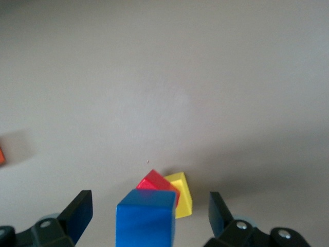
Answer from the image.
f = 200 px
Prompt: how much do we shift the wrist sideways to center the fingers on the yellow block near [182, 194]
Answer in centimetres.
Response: 3cm to the right.

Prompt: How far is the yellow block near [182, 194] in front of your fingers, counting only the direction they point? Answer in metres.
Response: Approximately 0.10m.

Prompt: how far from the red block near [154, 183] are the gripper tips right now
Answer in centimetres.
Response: About 7cm straight-line.

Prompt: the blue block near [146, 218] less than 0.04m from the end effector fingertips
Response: yes

